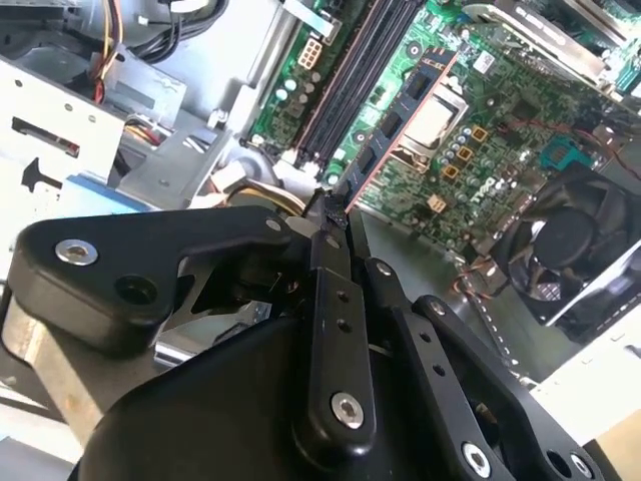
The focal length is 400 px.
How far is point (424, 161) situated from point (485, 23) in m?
0.11

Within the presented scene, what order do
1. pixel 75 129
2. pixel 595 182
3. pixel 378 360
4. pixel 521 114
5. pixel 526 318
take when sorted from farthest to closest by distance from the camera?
1. pixel 521 114
2. pixel 526 318
3. pixel 595 182
4. pixel 75 129
5. pixel 378 360

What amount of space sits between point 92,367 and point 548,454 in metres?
0.09

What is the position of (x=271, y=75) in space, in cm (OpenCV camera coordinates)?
(-3.8, -13.0, 31.2)

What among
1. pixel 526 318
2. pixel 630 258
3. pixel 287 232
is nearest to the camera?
pixel 287 232

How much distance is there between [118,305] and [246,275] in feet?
0.14

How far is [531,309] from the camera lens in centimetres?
26.4

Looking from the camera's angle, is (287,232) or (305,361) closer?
(305,361)

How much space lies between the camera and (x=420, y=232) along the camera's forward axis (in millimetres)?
375

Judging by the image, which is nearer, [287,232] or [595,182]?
[287,232]

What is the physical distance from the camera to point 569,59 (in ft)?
0.77

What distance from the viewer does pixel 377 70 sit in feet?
0.97

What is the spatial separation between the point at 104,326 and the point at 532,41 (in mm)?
263

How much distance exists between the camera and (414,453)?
6.9cm

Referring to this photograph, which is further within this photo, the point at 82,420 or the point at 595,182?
the point at 595,182

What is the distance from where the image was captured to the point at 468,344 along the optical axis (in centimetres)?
10.3

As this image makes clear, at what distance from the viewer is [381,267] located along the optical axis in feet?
0.41

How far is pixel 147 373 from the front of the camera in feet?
0.22

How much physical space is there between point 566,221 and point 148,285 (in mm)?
283

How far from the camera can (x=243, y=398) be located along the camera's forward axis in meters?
0.07

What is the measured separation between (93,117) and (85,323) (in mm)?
142

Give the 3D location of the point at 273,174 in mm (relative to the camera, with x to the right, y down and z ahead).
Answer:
(-40, -58, 352)

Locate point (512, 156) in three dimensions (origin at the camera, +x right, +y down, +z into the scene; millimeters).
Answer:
(166, -71, 338)
